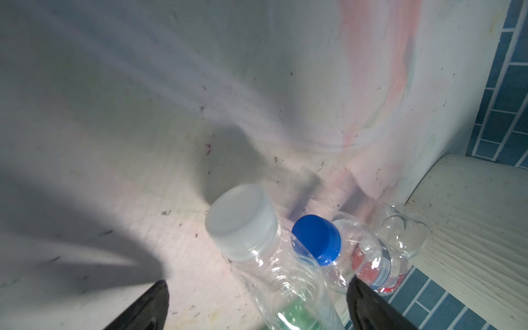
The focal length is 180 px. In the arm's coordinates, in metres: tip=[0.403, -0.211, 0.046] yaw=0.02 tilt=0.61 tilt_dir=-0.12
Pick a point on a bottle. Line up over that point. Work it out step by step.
Bottle: pixel (246, 228)
Going straight down, the gripper lands at: (225, 243)
Offset right in the picture ≈ -0.003 m
Offset up in the picture ≈ 0.038 m
Picture right, in the arm's axes = (cos(yaw), sin(yaw)) = (cos(0.02), sin(0.02)) = (1.000, 0.020)
Picture up, in the arm's axes = (-sin(yaw), cos(yaw)) = (-0.020, 1.000)
Move = offset right × picture right + offset up × picture up = -0.003 × (1.000, 0.020) + 0.038 × (-0.020, 1.000) = (-0.004, 0.038) m
New position = tip + move = (0.403, -0.211) + (-0.004, 0.038) = (0.399, -0.173) m
Length of the move = √((-0.004)² + 0.038²) = 0.038 m
Lined up to begin with (within 0.02 m)? 0.038 ≥ 0.02, so no
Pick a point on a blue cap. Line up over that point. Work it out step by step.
Blue cap: pixel (314, 230)
Going straight down, the gripper lands at: (225, 243)
Offset right in the picture ≈ 0.051 m
Offset up in the picture ≈ 0.002 m
Picture right, in the arm's axes = (cos(yaw), sin(yaw)) = (cos(0.02), sin(0.02)) = (1.000, 0.020)
Picture up, in the arm's axes = (-sin(yaw), cos(yaw)) = (-0.020, 1.000)
Move = offset right × picture right + offset up × picture up = 0.051 × (1.000, 0.020) + 0.002 × (-0.020, 1.000) = (0.051, 0.003) m
New position = tip + move = (0.403, -0.211) + (0.051, 0.003) = (0.454, -0.208) m
Length of the move = √(0.051² + 0.003²) = 0.051 m
Lined up to begin with (within 0.02 m)? 0.051 ≥ 0.02, so no
